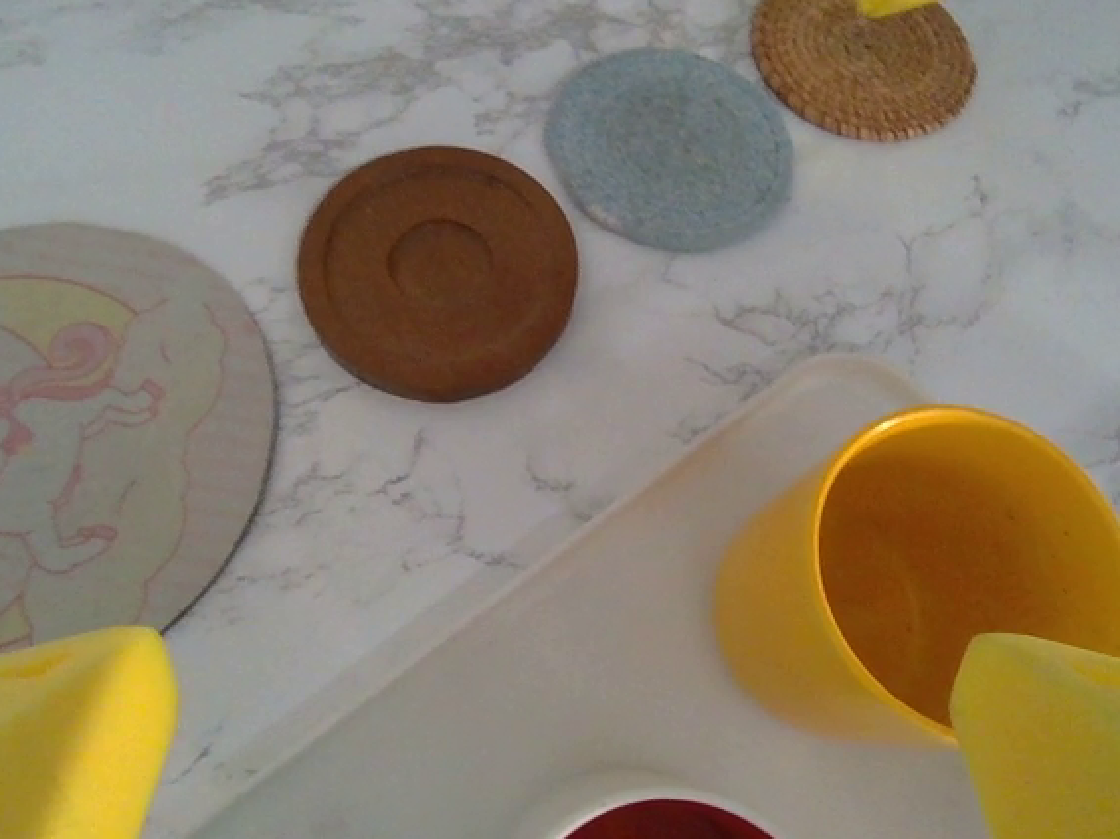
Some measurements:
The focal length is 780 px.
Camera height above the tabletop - 10.7 inches.
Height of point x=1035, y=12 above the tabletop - 0.0 inches.
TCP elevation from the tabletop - 6.8 inches.
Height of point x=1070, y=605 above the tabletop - 3.3 inches.
